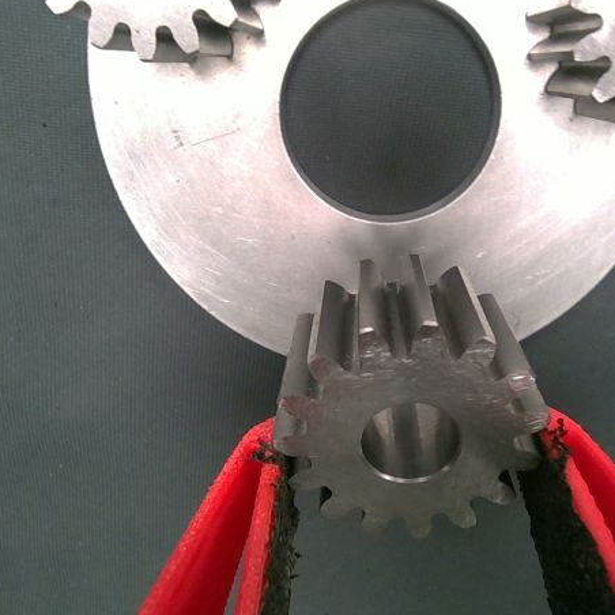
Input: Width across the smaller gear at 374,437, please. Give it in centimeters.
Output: About 3.9 centimeters across.
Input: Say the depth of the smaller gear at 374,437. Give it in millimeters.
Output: Estimated at 85 millimeters.
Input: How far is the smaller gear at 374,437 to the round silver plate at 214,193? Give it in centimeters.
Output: Looks like 7.1 centimeters.
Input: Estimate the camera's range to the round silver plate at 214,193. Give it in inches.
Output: It's roughly 4.9 inches from the lens.
